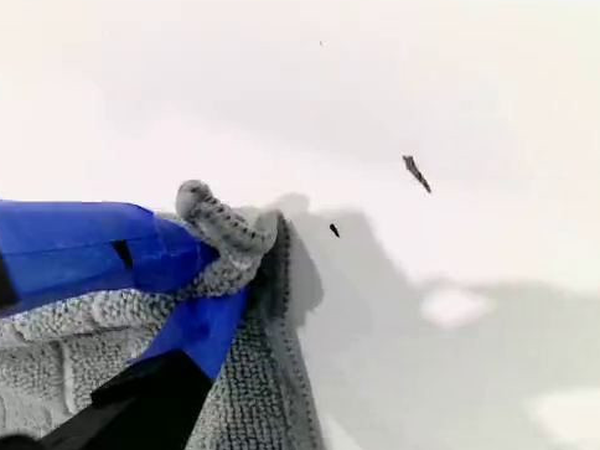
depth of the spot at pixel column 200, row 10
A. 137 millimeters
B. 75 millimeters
A
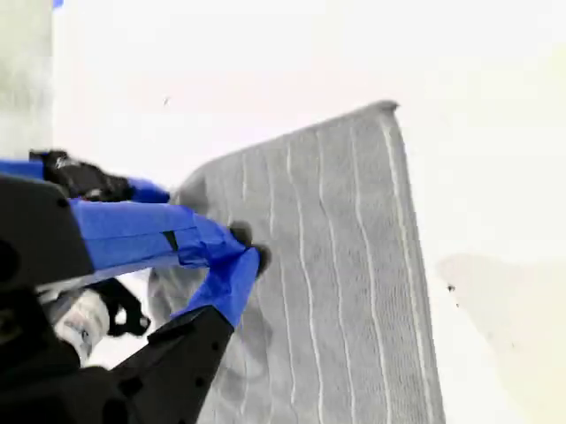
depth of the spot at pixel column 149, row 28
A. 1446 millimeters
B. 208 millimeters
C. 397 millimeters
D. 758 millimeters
C
